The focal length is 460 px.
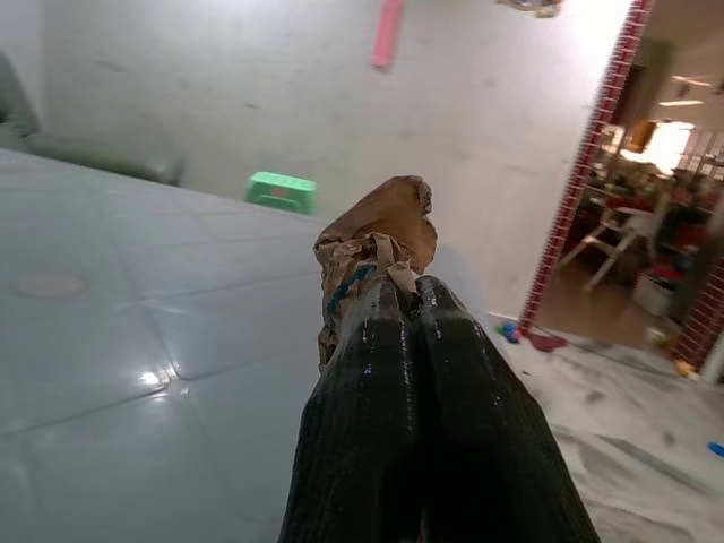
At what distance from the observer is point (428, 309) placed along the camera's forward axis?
80 mm

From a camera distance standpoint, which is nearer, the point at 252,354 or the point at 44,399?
the point at 44,399

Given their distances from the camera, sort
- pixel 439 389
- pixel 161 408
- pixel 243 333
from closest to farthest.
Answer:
pixel 439 389 < pixel 161 408 < pixel 243 333

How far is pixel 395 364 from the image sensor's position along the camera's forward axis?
64 mm

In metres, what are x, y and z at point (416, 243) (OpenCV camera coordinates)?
(0.017, -0.007, 0.138)

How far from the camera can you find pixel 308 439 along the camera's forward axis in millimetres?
63

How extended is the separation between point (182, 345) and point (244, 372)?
0.053 metres

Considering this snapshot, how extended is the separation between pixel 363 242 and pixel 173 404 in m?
0.200

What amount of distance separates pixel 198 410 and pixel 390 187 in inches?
7.79

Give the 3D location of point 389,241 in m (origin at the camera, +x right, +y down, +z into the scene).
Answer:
(0.008, -0.007, 0.127)

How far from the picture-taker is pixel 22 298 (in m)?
0.348

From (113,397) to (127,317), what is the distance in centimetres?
10.0

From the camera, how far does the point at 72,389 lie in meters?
0.264

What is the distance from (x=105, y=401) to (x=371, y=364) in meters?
0.254

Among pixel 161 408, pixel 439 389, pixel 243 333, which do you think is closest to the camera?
pixel 439 389

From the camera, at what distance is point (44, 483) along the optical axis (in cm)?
20.5

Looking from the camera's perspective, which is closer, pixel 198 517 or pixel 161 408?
pixel 198 517

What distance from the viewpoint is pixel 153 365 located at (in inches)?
11.86

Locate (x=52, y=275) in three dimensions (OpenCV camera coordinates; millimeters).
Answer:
(-265, 8, 391)

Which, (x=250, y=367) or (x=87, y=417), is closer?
(x=87, y=417)

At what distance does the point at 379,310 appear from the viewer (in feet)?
0.250

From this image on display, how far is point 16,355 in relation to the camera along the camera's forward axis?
28.4 centimetres

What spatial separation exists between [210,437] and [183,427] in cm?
1.7
